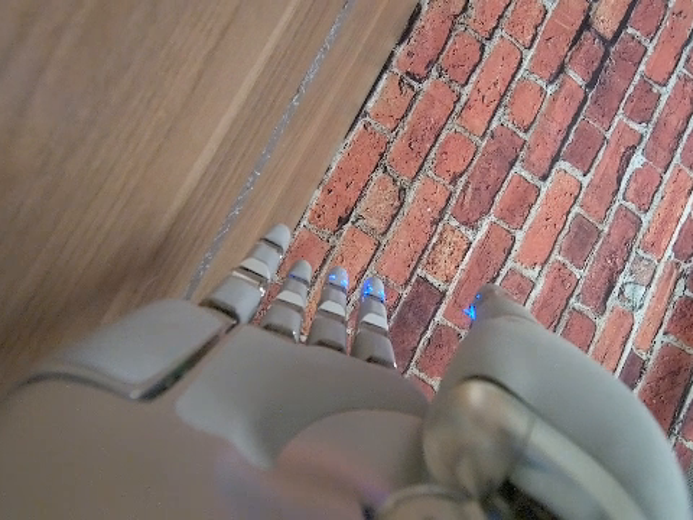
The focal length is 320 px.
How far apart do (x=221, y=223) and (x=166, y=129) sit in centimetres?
11.2

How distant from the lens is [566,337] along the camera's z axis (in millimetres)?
541

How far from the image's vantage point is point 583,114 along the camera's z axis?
0.58 metres

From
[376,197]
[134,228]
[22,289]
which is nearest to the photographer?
[22,289]

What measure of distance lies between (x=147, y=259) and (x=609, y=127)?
0.75 m

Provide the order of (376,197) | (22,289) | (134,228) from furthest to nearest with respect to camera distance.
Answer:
(376,197) > (134,228) > (22,289)

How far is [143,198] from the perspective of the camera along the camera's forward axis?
16.4cm

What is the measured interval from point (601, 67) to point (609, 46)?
1.67 inches

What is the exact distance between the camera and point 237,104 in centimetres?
20.1

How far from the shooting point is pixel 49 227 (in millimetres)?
124

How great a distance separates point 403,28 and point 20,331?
2.102 feet

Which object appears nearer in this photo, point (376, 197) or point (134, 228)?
point (134, 228)

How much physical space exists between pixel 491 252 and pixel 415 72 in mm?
317

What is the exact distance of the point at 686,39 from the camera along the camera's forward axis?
61.1 centimetres

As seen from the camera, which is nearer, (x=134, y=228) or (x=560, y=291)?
(x=134, y=228)

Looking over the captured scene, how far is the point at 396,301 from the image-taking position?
1.721 ft

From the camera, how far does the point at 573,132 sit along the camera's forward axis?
57.4 centimetres

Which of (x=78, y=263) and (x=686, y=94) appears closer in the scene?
(x=78, y=263)

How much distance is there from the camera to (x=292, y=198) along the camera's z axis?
1.400ft

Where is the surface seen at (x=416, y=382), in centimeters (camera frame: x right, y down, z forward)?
(11.6, 18.5, 51.5)

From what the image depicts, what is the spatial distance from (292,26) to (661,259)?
73.3cm

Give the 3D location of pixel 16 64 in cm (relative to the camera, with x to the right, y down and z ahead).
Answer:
(-8.9, -4.9, 9.2)

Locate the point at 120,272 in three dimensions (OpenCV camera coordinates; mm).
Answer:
(-119, 6, 174)
